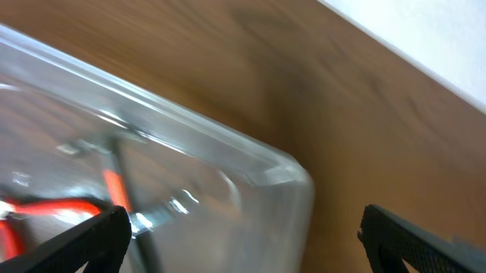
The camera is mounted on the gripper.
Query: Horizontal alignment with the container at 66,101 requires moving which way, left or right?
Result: left
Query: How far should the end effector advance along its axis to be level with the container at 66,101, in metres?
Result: 0.161
